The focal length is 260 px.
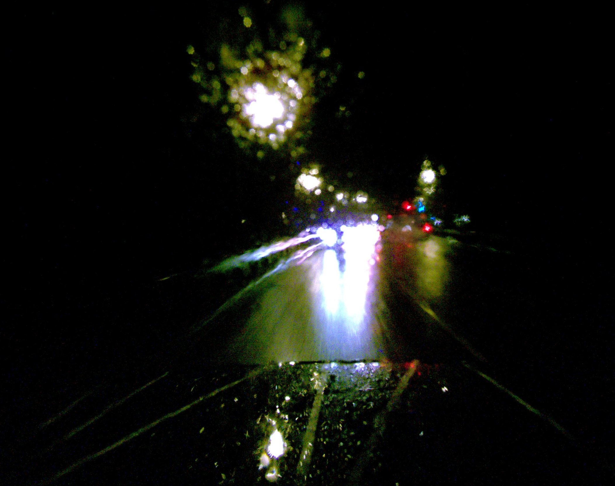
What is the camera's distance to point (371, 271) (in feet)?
29.0

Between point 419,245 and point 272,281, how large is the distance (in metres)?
17.5

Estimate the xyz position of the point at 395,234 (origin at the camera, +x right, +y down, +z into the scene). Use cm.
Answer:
(604, -58, 1792)

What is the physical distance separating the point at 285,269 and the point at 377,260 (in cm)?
387

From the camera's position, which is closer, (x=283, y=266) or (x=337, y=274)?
(x=337, y=274)

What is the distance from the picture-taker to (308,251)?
53.3ft

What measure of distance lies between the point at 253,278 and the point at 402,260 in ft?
20.8

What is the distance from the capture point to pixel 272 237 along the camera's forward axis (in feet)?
68.5

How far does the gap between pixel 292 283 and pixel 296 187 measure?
64210mm

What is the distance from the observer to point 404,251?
14288mm

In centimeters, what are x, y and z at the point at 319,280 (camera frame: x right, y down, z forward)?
(36, 112, 800)

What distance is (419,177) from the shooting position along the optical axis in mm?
55066

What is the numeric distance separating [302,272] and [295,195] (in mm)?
63313

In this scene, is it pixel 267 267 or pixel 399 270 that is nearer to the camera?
pixel 399 270

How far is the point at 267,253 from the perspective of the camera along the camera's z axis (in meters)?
10.6

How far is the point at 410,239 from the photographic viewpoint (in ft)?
73.6

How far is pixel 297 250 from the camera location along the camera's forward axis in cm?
1656

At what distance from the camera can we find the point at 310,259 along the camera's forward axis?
12.9 m

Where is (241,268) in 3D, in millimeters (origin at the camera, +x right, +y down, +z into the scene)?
(-1849, 713, 7640)

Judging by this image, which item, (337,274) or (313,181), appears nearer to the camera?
(337,274)

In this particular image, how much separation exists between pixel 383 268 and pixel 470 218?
127ft

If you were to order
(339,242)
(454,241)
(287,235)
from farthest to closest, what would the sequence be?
(287,235), (454,241), (339,242)

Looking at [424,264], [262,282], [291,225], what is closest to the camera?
[262,282]
